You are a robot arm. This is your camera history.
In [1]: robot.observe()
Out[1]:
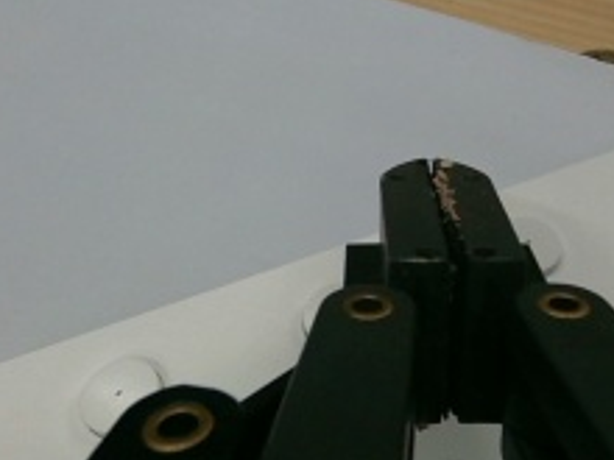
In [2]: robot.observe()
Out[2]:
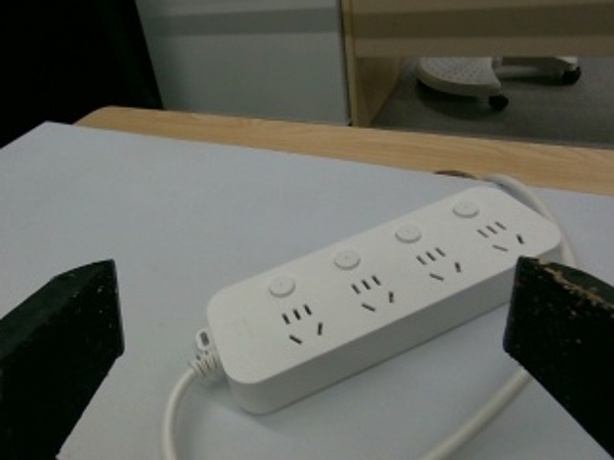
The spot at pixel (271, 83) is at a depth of 163.6 cm.
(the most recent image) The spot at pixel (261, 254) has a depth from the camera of 29.0 cm.
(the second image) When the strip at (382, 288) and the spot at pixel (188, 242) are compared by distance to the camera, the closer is the strip at (382, 288).
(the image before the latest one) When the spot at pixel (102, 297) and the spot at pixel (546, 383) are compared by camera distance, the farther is the spot at pixel (102, 297).
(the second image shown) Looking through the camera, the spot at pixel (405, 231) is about 24.3 cm away.
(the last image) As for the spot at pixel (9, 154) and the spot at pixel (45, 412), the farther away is the spot at pixel (9, 154).
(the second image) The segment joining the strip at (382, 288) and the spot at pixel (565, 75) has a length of 180.7 cm.
